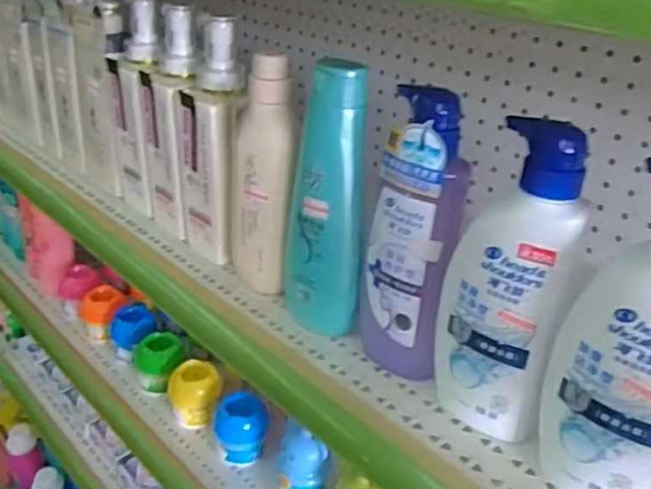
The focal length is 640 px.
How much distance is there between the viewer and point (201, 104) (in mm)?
571

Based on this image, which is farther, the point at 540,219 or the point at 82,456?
the point at 82,456

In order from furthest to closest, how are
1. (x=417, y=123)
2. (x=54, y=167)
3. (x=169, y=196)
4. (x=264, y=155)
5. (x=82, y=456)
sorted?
(x=82, y=456) → (x=54, y=167) → (x=169, y=196) → (x=264, y=155) → (x=417, y=123)

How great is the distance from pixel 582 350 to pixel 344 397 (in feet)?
0.613

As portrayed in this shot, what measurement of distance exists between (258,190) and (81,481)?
927mm

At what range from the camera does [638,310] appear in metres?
0.345

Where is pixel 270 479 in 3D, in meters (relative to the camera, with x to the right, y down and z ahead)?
(-0.066, 0.277, 0.766)

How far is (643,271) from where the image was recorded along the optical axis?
1.119 feet

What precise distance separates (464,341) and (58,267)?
2.694 ft

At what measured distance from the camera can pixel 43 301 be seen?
3.478 ft

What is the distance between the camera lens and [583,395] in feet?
1.267

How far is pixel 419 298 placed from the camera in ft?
1.562

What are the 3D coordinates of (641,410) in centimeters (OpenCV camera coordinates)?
(17.5, 9.2, 36.5)

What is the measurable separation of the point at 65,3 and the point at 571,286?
2.096 ft

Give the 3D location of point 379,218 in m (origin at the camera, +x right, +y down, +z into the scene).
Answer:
(0.039, -0.019, 0.467)

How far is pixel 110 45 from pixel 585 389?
56.6 cm

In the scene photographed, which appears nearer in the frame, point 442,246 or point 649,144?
point 442,246

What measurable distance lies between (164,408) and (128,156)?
13.59 inches

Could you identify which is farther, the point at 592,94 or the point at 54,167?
the point at 54,167

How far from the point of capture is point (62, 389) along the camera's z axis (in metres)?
1.242

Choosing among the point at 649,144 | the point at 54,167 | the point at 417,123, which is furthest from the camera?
the point at 54,167

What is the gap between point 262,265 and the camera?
584 millimetres

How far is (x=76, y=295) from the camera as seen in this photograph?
102.6 centimetres
